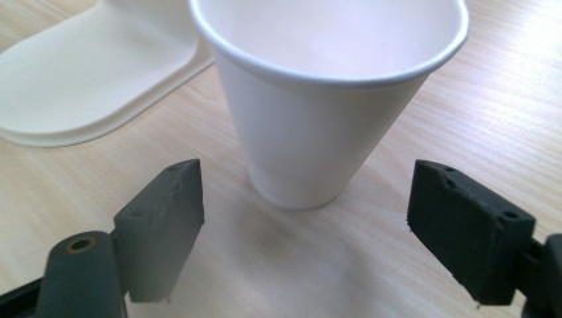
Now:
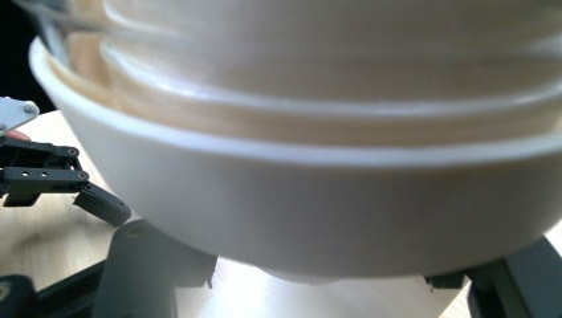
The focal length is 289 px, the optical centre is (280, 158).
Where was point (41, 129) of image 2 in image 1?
out of view
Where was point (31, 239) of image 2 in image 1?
out of view
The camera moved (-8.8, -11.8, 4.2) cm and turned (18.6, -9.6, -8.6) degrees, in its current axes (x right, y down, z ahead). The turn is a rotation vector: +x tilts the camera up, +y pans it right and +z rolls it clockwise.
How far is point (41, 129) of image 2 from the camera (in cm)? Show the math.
Same point in image 1: out of view, so can't triangulate
Depth: about 36.3 cm
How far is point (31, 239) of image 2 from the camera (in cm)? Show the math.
Same point in image 1: out of view, so can't triangulate
Depth: about 23.2 cm
